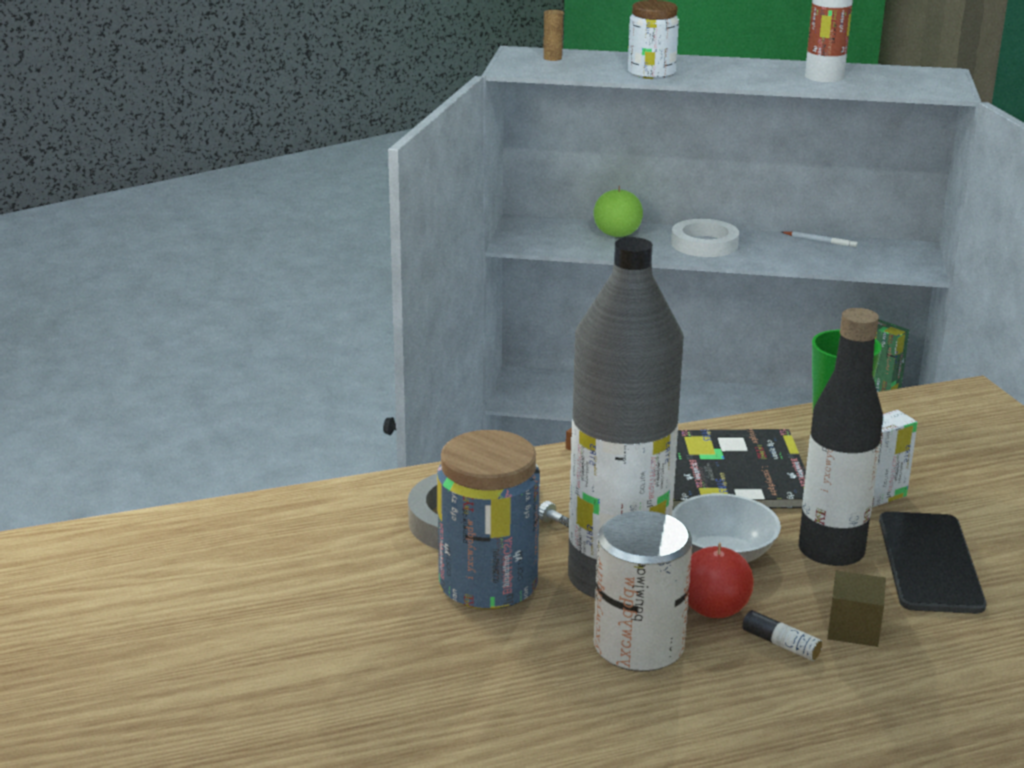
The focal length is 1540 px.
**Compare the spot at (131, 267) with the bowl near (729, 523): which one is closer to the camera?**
the bowl near (729, 523)

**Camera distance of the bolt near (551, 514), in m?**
1.42 m

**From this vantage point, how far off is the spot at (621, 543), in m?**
1.20 m

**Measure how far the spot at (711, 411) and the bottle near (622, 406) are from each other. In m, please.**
1.46 m

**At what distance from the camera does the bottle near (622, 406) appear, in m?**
1.23 m

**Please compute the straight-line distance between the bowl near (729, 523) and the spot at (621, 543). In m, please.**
0.24 m

